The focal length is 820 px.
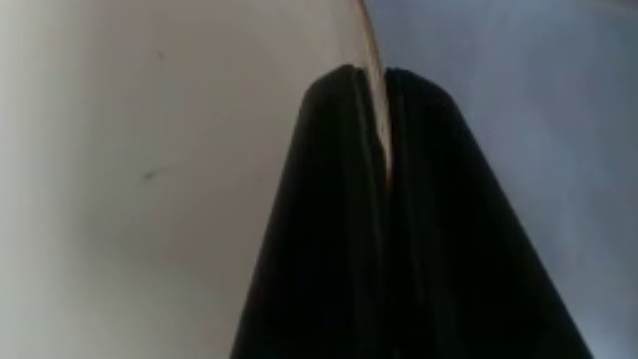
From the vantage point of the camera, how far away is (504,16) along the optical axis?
29.73 inches

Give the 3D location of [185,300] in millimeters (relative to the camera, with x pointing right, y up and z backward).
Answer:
(-25, -22, -154)

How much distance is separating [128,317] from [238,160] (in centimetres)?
3.7

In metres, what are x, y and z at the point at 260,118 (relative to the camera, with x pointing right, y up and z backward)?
(-0.011, 0.011, -0.148)

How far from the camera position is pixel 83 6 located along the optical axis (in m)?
0.157

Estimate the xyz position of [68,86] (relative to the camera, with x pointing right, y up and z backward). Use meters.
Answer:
(-0.049, 0.019, -0.159)

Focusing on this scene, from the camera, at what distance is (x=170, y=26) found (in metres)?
0.152

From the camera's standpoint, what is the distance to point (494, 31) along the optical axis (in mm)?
757

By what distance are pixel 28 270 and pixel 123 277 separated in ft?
0.066

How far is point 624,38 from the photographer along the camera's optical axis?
73.8 centimetres

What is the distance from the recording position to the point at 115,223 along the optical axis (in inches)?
6.20

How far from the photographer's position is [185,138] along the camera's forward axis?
0.501 ft

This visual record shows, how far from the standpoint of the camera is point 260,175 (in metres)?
0.149

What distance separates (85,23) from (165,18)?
17mm

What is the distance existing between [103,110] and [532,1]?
65.7cm

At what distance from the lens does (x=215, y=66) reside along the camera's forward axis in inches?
5.90

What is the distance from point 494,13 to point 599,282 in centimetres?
26.5
